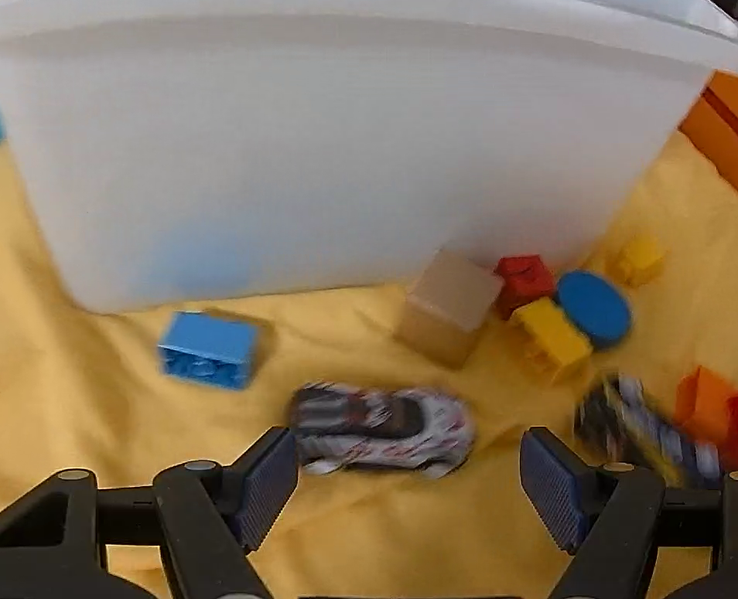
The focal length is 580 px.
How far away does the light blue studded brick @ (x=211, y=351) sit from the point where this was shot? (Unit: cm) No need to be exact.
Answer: 19 centimeters.
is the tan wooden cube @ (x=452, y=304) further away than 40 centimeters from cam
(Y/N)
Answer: N.
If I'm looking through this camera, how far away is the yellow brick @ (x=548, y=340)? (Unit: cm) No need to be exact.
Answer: 22 centimeters.
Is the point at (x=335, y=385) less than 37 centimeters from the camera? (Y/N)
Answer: Y.
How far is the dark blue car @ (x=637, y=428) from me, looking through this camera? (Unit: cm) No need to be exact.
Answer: 17 centimeters.
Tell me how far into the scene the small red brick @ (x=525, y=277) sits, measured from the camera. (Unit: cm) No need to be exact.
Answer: 23 centimeters.
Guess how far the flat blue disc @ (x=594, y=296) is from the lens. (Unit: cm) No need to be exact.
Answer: 24 centimeters.
